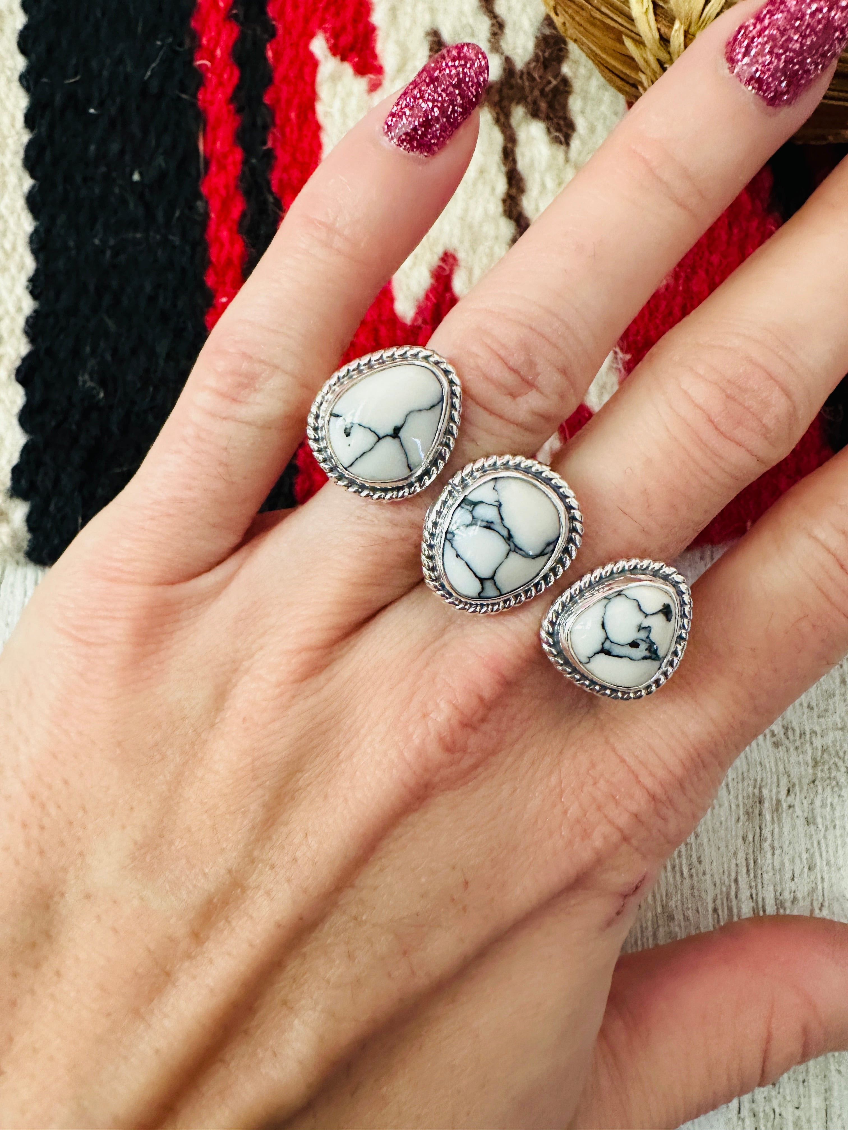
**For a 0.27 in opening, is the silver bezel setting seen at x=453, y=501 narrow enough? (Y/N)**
N

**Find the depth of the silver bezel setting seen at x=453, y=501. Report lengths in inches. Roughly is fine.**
I'd say 7 in.

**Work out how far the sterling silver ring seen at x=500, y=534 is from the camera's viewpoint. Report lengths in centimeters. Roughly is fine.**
It's 18 cm away.

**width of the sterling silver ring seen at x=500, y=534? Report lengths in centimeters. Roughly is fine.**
2 cm

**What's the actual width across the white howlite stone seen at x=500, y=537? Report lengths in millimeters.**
Approximately 12 mm.

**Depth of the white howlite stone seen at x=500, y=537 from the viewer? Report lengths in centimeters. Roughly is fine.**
Roughly 18 cm.

